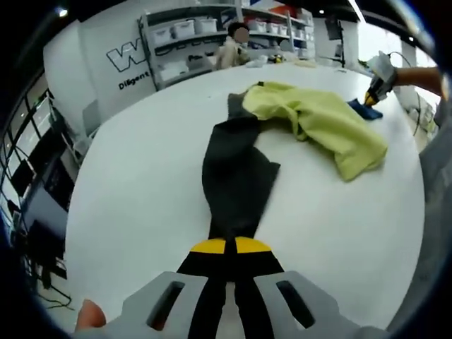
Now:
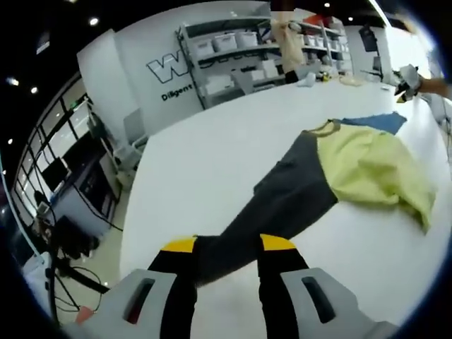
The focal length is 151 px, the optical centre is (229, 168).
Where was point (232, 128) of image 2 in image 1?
[170, 103]
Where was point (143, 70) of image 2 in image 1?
[102, 60]
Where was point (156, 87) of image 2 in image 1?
[114, 77]
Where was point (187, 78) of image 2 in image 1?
[144, 66]
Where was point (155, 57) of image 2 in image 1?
[115, 46]
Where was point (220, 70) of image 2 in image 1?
[177, 56]
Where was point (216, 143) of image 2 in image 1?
[153, 117]
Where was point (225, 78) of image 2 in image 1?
[181, 64]
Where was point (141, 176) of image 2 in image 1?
[89, 156]
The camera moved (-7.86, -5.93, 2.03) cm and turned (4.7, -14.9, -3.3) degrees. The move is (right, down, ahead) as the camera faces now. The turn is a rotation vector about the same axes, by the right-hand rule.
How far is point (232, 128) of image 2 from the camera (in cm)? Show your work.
Match in image 1: (170, 103)
Lens distortion: too large to triangulate
Depth by eye ≈ 51.2 cm
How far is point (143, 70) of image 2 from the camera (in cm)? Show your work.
Match in image 1: (102, 60)
Lens distortion: too large to triangulate
Depth by eye ≈ 169.2 cm
